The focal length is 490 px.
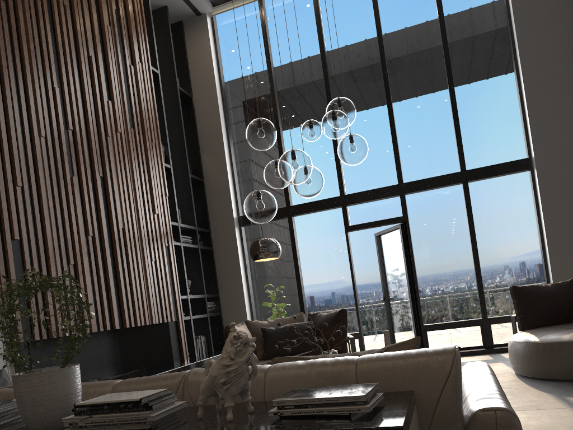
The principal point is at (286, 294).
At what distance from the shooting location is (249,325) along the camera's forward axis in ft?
19.6

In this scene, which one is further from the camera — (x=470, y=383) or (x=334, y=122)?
(x=334, y=122)

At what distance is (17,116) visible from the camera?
418 centimetres

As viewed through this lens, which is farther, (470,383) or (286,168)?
(286,168)

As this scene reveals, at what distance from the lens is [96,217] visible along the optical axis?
500cm

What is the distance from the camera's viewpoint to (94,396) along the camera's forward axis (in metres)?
1.93

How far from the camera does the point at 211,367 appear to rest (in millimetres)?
1473

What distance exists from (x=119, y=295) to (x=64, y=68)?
231 cm

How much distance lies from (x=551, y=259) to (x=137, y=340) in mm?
5296

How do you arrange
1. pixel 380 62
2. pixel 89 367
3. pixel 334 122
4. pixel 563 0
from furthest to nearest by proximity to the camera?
pixel 380 62, pixel 563 0, pixel 89 367, pixel 334 122

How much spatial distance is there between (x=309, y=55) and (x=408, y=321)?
4.33 m

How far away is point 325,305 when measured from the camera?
7513mm

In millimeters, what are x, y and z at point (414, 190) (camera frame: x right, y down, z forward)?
(1825, -1487, 6961)

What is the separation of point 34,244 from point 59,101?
1.51 meters

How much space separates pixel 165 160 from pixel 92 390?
18.1 ft

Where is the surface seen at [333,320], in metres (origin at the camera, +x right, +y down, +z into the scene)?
(0.53, 0.29, 5.53)

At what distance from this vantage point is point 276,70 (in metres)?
7.68

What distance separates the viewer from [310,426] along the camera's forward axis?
4.08 ft

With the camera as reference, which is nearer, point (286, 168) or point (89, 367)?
point (286, 168)

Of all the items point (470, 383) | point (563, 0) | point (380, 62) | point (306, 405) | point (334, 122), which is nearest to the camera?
point (306, 405)

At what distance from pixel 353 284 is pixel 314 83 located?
123 inches

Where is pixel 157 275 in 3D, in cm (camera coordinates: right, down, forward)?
(-156, -23, 591)

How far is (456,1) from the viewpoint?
22.4ft
